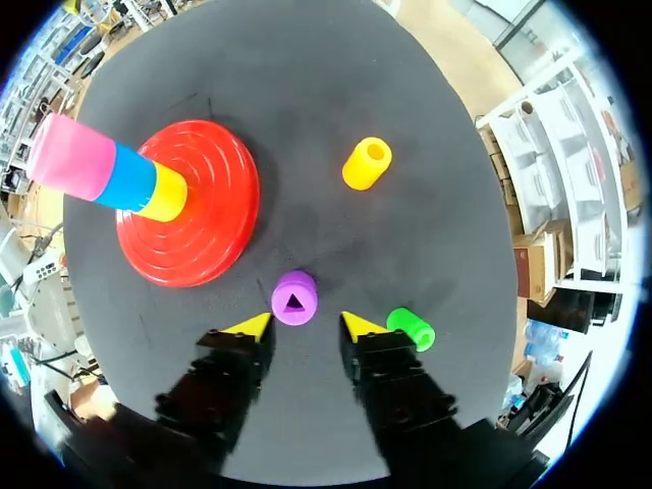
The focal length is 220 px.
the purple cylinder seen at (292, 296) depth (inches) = 5.7
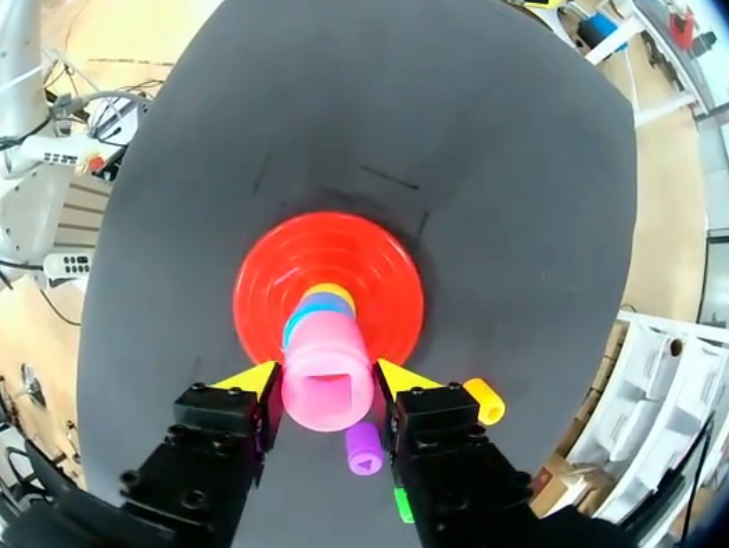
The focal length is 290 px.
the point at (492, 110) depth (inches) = 10.2
